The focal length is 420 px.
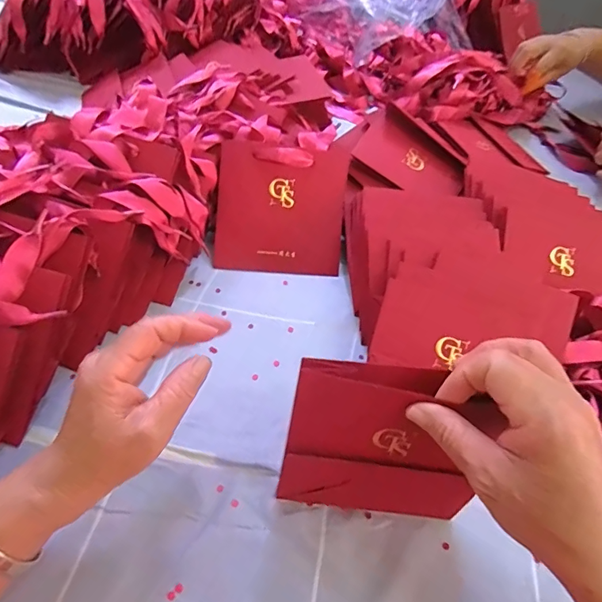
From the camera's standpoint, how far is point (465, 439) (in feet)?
0.75

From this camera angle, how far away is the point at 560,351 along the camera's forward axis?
0.39 metres

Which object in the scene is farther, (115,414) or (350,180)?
(350,180)

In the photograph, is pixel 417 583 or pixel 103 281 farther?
pixel 103 281

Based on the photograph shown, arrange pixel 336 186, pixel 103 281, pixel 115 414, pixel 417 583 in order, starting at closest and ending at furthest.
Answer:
pixel 115 414, pixel 417 583, pixel 103 281, pixel 336 186

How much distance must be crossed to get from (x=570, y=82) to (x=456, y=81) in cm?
43.7

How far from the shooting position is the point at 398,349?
0.38 metres

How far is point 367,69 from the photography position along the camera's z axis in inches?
30.40

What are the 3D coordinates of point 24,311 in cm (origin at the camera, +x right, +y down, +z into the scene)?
(-20.5, 0.8, 31.4)

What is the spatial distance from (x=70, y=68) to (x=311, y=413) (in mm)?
712

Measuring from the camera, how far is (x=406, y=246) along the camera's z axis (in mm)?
423

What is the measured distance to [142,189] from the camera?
0.39 metres

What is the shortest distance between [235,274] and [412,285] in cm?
18.9

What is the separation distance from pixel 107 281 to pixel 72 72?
0.51 m

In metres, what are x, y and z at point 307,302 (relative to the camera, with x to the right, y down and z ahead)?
(0.006, 0.002, 0.455)

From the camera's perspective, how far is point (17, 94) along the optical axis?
659mm

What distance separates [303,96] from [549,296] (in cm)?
44.8

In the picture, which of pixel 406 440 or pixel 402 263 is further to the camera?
pixel 402 263

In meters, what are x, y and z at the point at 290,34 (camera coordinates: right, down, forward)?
(-0.018, -0.465, 0.740)

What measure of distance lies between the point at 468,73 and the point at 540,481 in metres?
0.68

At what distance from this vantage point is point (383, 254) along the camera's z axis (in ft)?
1.40

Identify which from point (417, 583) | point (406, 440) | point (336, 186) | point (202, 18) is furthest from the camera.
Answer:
point (202, 18)

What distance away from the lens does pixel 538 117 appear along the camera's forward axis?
79.5 centimetres
